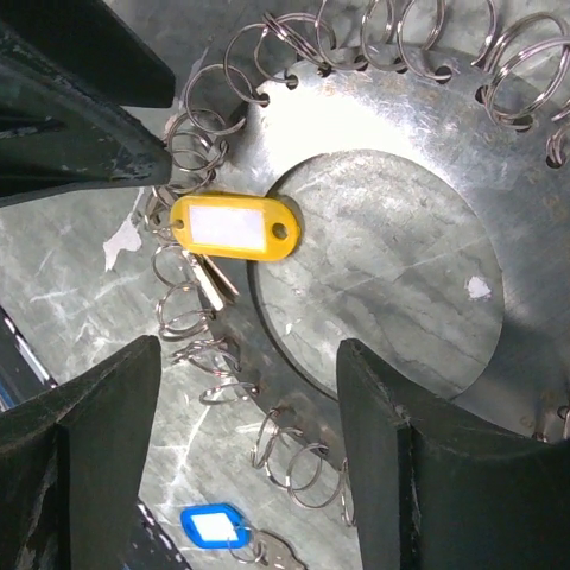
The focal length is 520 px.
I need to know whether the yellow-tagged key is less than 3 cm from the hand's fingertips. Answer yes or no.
No.
